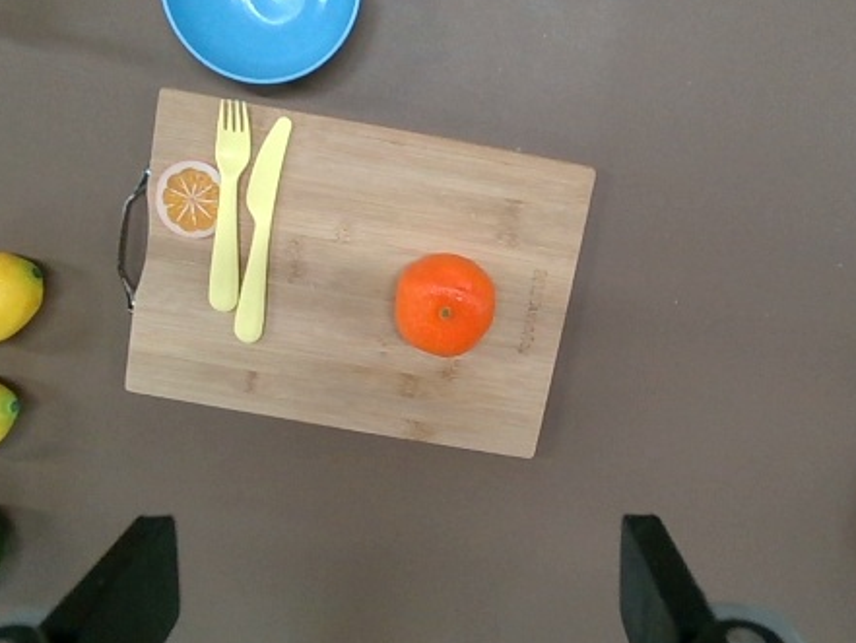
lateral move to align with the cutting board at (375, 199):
Left 0.05 metres
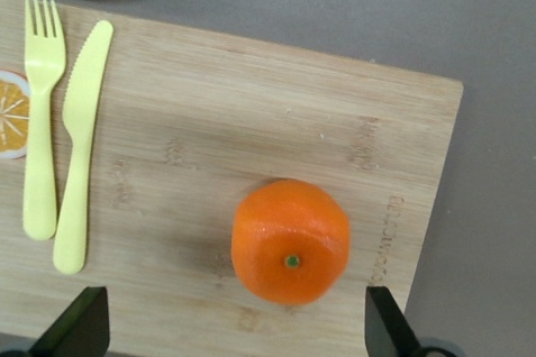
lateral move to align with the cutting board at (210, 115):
Left 0.03 metres
